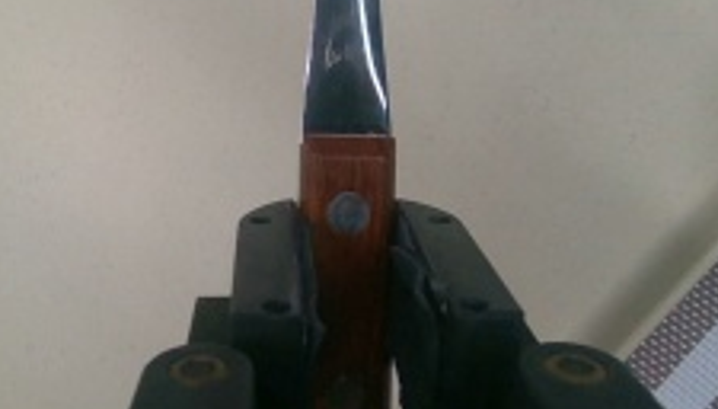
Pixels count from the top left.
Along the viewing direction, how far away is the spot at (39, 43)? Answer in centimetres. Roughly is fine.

20cm

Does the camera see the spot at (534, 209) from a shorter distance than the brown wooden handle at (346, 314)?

no

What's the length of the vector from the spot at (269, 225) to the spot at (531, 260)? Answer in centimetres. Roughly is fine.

10cm

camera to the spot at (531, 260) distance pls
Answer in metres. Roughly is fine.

0.18m

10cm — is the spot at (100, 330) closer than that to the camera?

no

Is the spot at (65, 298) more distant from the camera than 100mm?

yes

